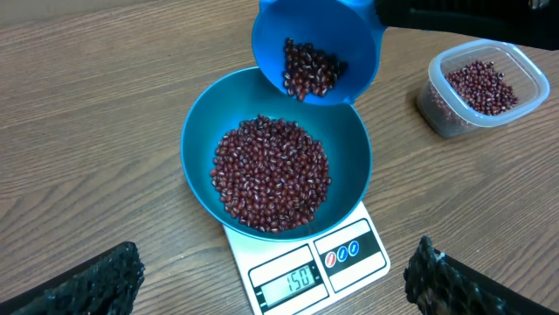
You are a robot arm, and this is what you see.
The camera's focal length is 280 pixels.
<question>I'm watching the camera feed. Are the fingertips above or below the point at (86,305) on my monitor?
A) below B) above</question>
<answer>B</answer>
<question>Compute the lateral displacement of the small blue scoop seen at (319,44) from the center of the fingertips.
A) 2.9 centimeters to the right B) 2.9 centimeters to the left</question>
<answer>A</answer>
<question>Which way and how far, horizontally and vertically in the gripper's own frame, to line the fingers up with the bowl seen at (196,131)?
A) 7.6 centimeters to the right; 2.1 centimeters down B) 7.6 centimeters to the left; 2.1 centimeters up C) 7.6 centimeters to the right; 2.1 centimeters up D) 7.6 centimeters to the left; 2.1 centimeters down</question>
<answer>D</answer>
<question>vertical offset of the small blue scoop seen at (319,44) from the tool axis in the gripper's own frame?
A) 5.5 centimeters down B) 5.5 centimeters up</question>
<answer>B</answer>
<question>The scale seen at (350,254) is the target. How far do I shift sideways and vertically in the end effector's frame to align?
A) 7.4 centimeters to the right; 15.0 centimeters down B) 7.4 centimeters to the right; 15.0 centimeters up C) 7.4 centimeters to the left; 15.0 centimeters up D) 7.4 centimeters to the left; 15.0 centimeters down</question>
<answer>A</answer>
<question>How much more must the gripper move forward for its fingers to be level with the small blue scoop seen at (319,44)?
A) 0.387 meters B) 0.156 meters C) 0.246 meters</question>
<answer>B</answer>
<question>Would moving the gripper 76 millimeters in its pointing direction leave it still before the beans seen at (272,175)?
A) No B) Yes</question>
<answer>B</answer>
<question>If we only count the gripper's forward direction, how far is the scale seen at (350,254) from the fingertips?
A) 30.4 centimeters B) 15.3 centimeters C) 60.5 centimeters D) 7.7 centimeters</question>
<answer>B</answer>
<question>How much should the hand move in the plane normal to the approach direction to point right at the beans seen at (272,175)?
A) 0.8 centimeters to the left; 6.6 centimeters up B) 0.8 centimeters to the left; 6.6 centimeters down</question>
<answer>B</answer>
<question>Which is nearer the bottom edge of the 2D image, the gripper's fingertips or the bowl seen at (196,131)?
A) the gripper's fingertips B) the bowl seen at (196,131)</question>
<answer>A</answer>
